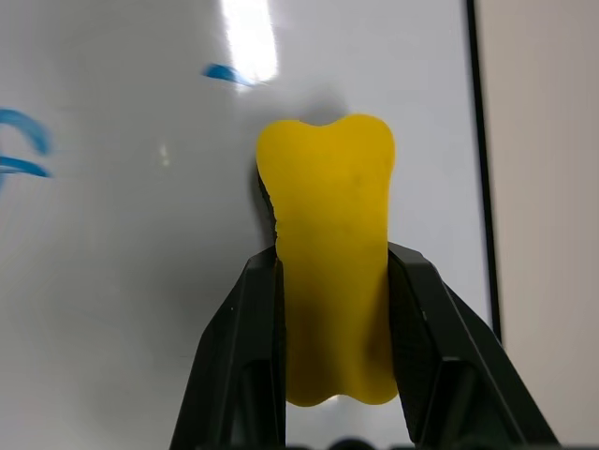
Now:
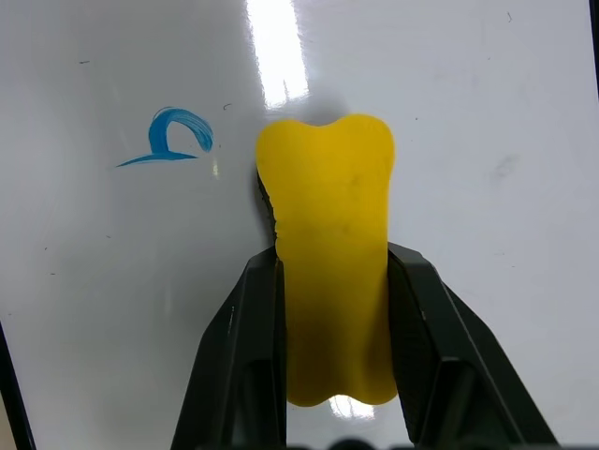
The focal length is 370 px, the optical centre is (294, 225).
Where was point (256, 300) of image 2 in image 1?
on the gripper
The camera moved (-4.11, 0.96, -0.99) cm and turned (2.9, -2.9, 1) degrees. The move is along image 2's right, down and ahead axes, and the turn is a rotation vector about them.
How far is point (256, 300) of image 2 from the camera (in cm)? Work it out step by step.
Same point in image 1: it moves with the camera, so can't triangulate
Depth: about 7.2 cm
